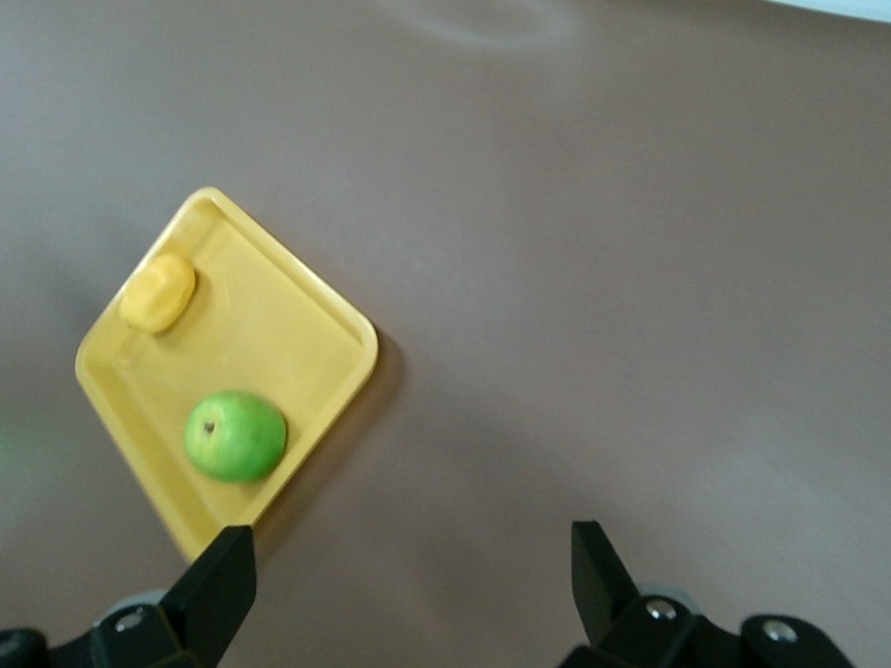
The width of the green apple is 3 inches.
